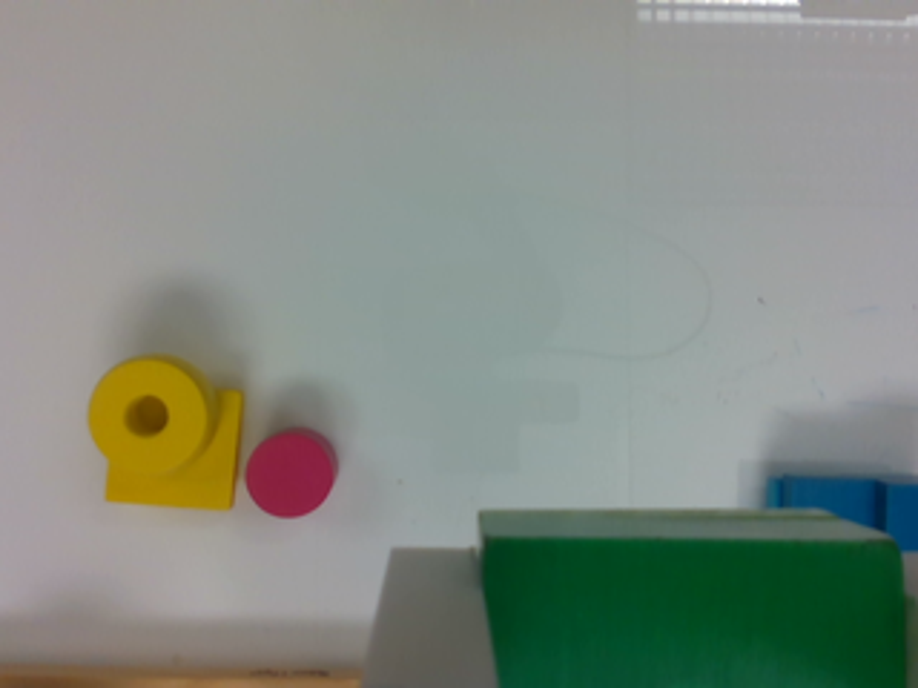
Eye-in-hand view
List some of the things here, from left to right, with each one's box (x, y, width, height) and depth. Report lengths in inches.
yellow ring: [89, 355, 129, 121], 14.0 in
yellow square block: [106, 390, 138, 120], 14.1 in
pink cylinder: [247, 427, 92, 92], 13.9 in
blue block: [780, 476, 104, 51], 14.2 in

